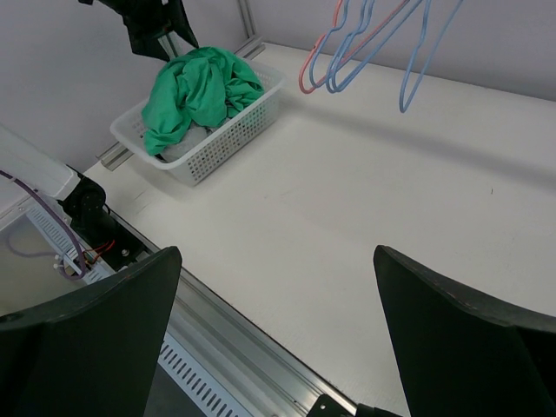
Please report the distance between the lens and the white basket near column 240, row 129.
1) 45.4 cm
2) 115.3 cm
3) 72.3 cm
Answer:
3
Judging by the image, how wide do you think the cloth near column 205, row 86 is?
1) 6.8 cm
2) 14.8 cm
Answer:
2
How far from the camera would you say the cloth near column 205, row 86 is?
1) 124.3 cm
2) 65.9 cm
Answer:
2
What is the longest dimension of the cloth near column 205, row 86?
1) 80.3 cm
2) 44.7 cm
3) 24.9 cm
4) 13.9 cm
Answer:
3
how far the cloth near column 205, row 86 from the white basket near column 240, row 129
1) 19.8 cm
2) 11.3 cm
Answer:
2
